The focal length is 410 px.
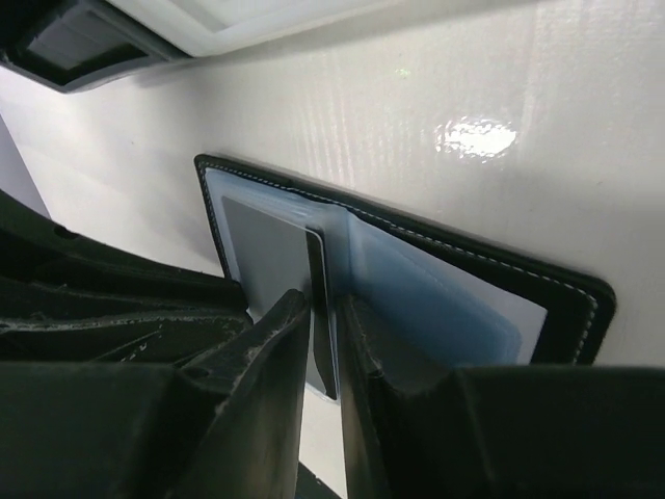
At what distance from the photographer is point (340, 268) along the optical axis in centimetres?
13.7

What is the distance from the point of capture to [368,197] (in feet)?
0.42

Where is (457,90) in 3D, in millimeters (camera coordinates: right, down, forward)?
(29, -36, 93)

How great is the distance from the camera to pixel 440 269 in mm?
109

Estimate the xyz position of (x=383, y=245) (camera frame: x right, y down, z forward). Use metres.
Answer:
(0.016, 0.000, 0.120)

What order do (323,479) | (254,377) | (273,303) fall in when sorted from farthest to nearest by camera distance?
1. (323,479)
2. (273,303)
3. (254,377)

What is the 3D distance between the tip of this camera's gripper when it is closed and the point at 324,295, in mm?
4

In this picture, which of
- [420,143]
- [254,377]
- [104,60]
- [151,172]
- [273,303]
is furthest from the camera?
[151,172]

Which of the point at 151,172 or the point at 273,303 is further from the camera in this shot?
the point at 151,172

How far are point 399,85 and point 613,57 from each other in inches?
1.80

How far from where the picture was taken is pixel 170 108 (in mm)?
188

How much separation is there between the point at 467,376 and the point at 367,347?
5.7 centimetres

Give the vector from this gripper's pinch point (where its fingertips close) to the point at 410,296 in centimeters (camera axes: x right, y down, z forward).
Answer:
(2.6, -0.4, -2.9)

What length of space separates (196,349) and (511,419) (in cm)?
16.7

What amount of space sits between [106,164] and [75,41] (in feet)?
0.57

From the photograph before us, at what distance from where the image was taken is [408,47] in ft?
0.32

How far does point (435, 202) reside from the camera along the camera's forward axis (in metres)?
0.11

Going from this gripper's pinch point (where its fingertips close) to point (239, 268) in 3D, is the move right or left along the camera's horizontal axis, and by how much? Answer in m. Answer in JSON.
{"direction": "left", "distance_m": 0.038}

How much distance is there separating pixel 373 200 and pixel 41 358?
139 mm

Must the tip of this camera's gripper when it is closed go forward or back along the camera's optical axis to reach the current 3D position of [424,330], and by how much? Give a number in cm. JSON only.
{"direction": "back", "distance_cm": 2.7}

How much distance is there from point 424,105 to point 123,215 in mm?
279

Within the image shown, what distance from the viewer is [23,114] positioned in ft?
1.29

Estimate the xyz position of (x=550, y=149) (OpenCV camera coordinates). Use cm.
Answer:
(4.6, -2.0, 8.5)

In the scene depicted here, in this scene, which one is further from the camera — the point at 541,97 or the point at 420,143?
the point at 420,143

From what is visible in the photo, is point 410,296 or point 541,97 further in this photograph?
point 410,296

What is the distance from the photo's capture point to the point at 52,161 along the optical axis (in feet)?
1.30

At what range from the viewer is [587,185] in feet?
0.27
